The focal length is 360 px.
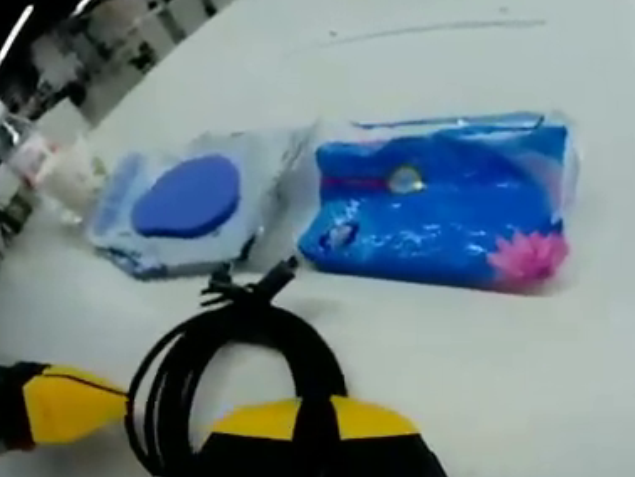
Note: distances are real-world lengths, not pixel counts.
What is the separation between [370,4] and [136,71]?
4.294 m

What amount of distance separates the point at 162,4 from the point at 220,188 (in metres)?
3.751

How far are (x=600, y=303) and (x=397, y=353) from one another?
0.303ft

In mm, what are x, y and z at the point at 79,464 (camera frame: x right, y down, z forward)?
(-150, 147, 156)

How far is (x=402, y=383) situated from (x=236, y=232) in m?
0.127

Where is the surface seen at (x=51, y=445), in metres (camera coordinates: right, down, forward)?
(-0.192, 0.153, 0.172)

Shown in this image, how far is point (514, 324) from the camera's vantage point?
127 millimetres

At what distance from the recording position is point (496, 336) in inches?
5.03

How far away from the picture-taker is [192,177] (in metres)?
0.264

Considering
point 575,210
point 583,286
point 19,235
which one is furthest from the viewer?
point 19,235

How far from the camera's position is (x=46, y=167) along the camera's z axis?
28.5 centimetres

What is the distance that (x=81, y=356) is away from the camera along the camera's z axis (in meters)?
0.213

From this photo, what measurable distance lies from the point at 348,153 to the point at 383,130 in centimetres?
6.6

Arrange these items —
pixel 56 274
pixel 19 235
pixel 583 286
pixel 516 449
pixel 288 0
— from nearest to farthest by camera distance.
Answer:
pixel 516 449 < pixel 583 286 < pixel 56 274 < pixel 19 235 < pixel 288 0

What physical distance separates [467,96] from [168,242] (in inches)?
9.23

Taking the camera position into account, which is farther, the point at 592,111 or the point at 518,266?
the point at 592,111

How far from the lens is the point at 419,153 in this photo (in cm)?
17.4

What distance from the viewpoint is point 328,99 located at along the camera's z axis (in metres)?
0.281

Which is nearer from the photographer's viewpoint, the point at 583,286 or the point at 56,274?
the point at 583,286

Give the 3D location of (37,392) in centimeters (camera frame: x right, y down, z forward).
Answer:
(-11.4, 6.4, 10.3)

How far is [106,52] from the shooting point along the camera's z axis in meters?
3.649

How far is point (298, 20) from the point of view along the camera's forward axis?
1.539 feet

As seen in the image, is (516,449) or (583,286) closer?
(516,449)
